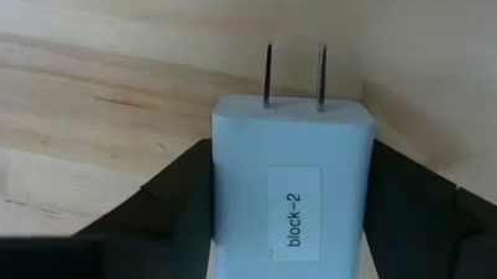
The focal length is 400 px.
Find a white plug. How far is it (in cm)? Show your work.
Location: (291, 141)
Edge pixels: (214, 173), (367, 173)
Apparent size = 367 − 214 = 153 px
True size ≈ 3.2 cm
Distance from the camera = focal length × true size / apparent size = 400 × 3.2 / 153 = 8.4 cm
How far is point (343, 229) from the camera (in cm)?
8.5
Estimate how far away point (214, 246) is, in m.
0.09
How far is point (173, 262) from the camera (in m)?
0.07
